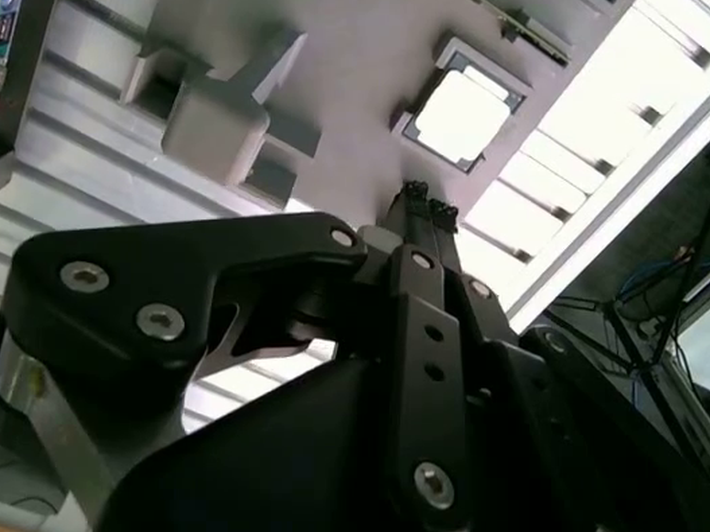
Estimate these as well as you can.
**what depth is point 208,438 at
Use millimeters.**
Approximately 65 mm

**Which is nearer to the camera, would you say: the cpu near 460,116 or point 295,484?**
Point 295,484

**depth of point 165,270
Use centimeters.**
Approximately 8.4 cm

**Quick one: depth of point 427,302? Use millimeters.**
Approximately 107 mm

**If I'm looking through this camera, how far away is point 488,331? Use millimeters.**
Approximately 112 mm

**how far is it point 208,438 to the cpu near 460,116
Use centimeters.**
Approximately 26.7 cm

